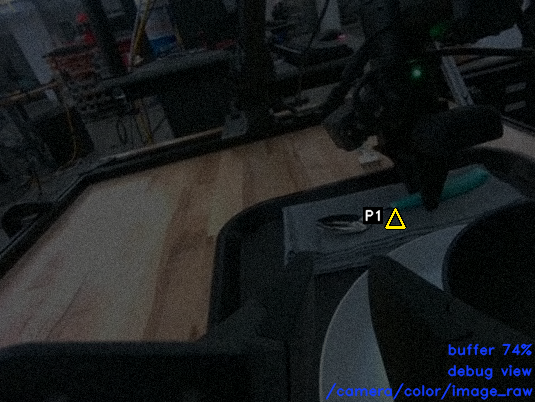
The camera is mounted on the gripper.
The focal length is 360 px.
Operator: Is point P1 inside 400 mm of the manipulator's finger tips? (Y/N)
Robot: Y
